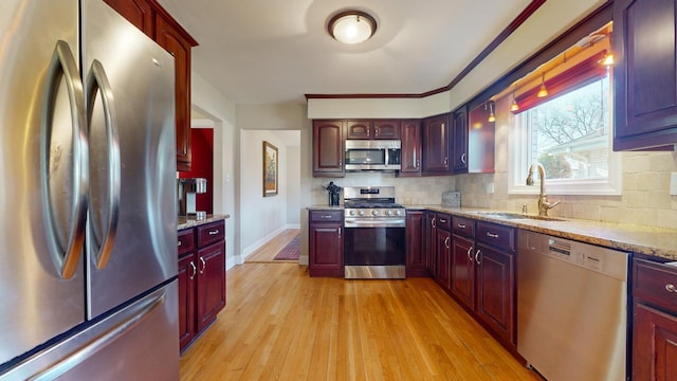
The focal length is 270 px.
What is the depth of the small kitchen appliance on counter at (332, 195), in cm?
393.2
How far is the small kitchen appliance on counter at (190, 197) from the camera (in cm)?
223.0
